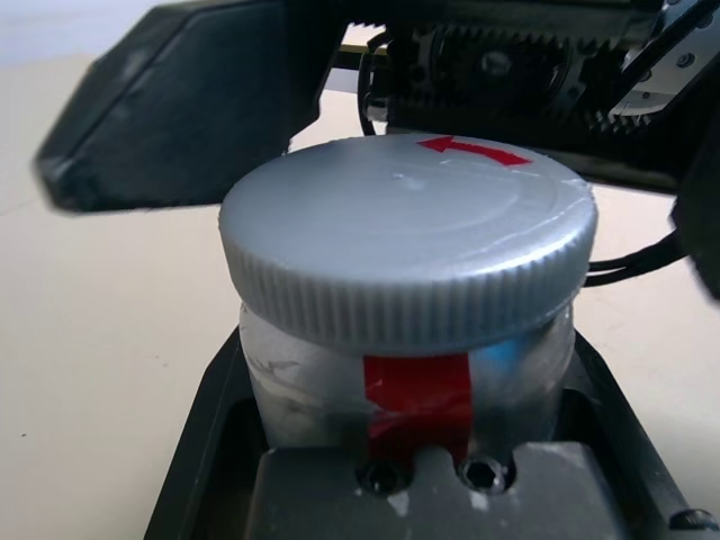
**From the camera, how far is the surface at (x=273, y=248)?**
Approximately 6.1 cm.

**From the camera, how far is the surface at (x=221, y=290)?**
Approximately 30.0 cm.

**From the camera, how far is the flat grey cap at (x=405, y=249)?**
Approximately 5.8 cm.

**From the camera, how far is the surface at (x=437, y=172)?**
Approximately 7.6 cm.

